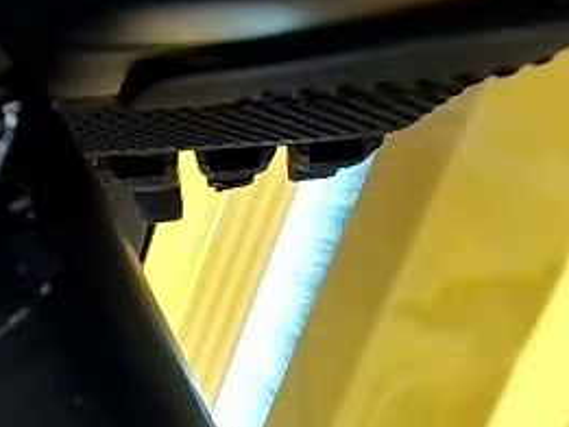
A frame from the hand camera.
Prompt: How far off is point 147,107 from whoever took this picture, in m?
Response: It's 0.073m away.

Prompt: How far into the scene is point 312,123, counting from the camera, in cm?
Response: Estimated at 8.6cm.

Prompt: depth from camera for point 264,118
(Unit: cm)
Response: Somewhere near 8.2cm.

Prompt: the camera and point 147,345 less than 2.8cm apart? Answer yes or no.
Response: no

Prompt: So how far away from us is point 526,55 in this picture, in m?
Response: Approximately 0.073m.

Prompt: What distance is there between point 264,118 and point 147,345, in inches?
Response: Close to 1.2in.

